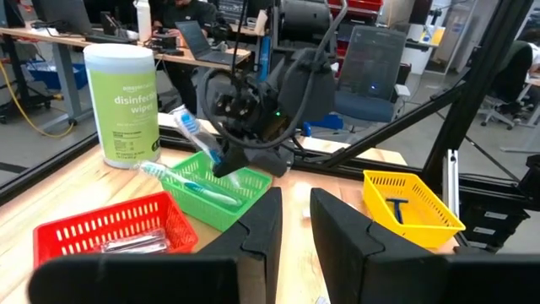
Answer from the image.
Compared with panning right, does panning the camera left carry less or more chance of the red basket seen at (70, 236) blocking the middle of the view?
more

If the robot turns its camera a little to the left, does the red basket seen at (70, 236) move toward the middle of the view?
yes

